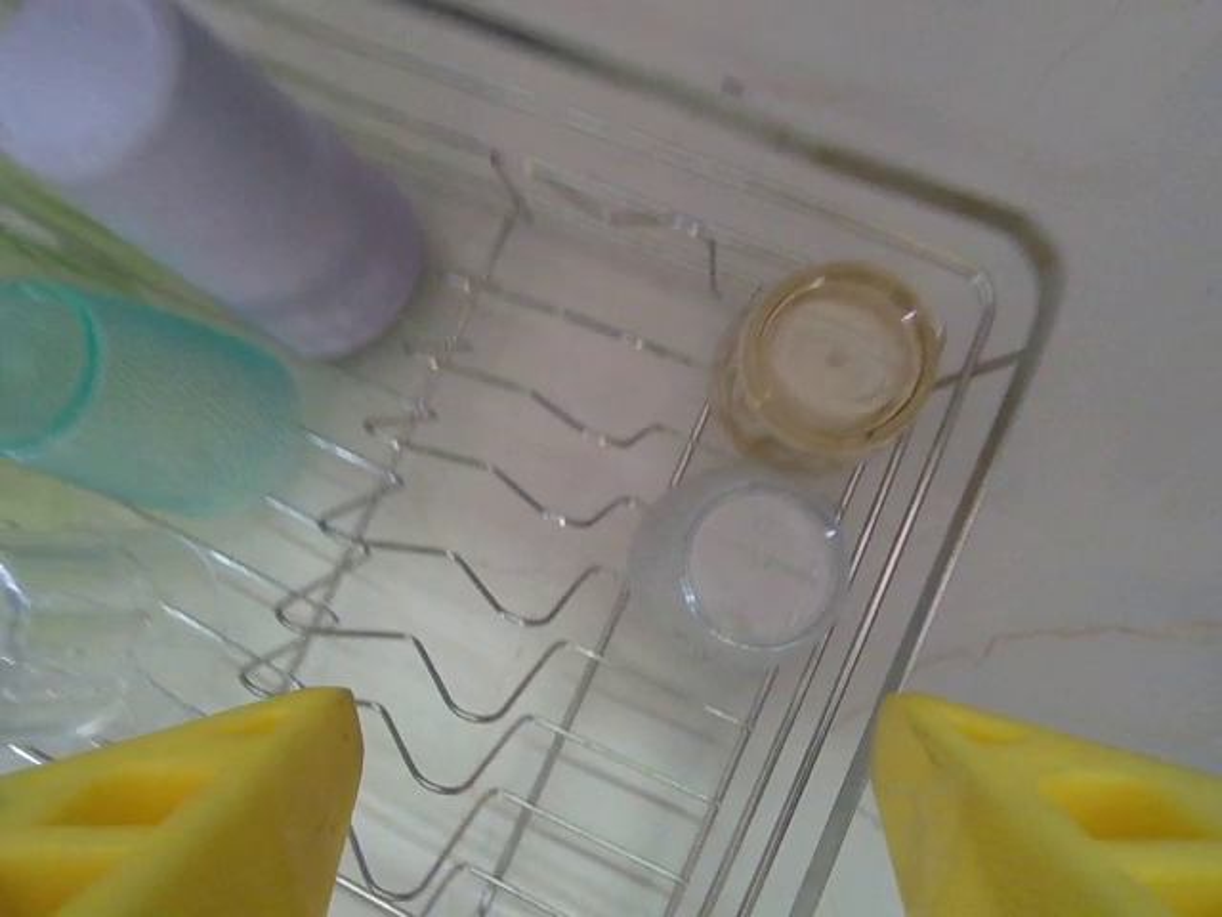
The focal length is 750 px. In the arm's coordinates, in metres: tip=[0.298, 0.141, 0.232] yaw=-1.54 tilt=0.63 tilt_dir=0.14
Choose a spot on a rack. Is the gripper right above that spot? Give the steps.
Rack: pixel (562, 768)
Where the gripper would land: (657, 625)
Offset right in the picture: about -0.040 m
Offset up in the picture: about -0.059 m
Picture right, in the arm's axes = (cos(yaw), sin(yaw)) = (cos(-1.54), sin(-1.54)) = (0.031, -1.000)
Picture up, in the arm's axes = (-sin(yaw), cos(yaw)) = (1.000, 0.031)
Move = offset right * picture right + offset up * picture up = -0.040 * (0.031, -1.000) + (-0.059) * (1.000, 0.031) = (-0.060, 0.038) m
Goal = tip + move = (0.298, 0.141) + (-0.060, 0.038) = (0.238, 0.179) m
Length of the move = sqrt((-0.060)^2 + 0.038^2) = 0.071 m
Lined up (within 0.02 m)? 0.071 >= 0.02, so no
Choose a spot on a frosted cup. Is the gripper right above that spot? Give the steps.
Frosted cup: pixel (134, 402)
Where the gripper would land: (657, 625)
Offset right in the picture: about -0.160 m
Offset up in the picture: about 0.072 m
Picture right, in the arm's axes = (cos(yaw), sin(yaw)) = (cos(-1.54), sin(-1.54)) = (0.031, -1.000)
Picture up, in the arm's axes = (-sin(yaw), cos(yaw)) = (1.000, 0.031)
Move = offset right * picture right + offset up * picture up = -0.160 * (0.031, -1.000) + 0.072 * (1.000, 0.031) = (0.067, 0.162) m
Goal = tip + move = (0.298, 0.141) + (0.067, 0.162) = (0.365, 0.303) m
Length of the move = sqrt(0.067^2 + 0.162^2) = 0.175 m
Lined up (within 0.02 m)? 0.175 >= 0.02, so no
